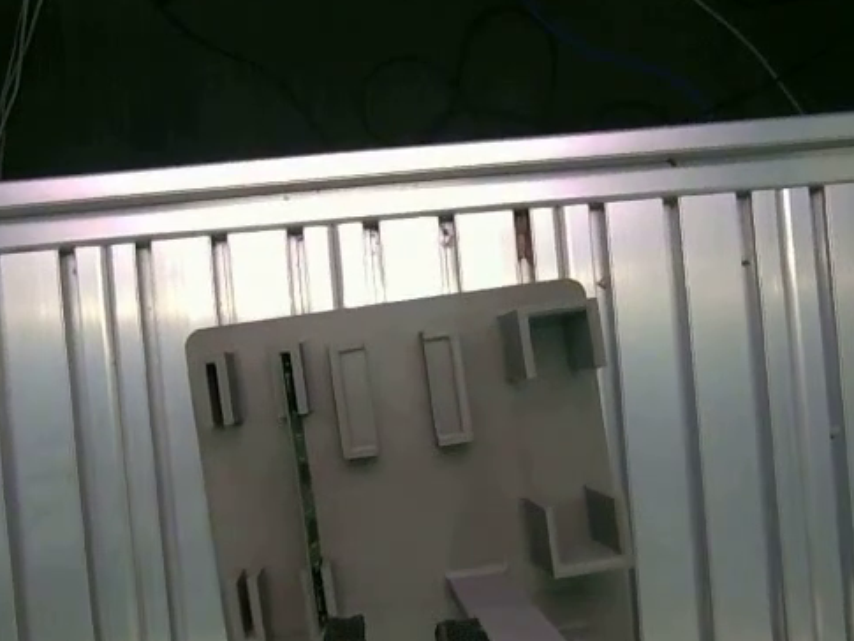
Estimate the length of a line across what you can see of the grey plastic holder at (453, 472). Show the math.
Physical size ~ 20.7 cm
Opposite edges: (216, 542), (613, 488)
Size in pixels = sqrt((613 - 216)**2 + (542 - 488)**2) = 401 px
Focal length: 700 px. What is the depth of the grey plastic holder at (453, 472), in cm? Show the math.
Distance from the camera = focal length * physical size / size in pixels = 700 * 20.7 / 401 = 36.1 cm
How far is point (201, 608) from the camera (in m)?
0.363
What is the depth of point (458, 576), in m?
0.356
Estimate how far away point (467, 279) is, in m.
0.365
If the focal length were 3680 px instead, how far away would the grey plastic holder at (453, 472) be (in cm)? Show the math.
Distance from the camera = focal length * physical size / size in pixels = 3680 * 20.7 / 401 = 190.0 cm
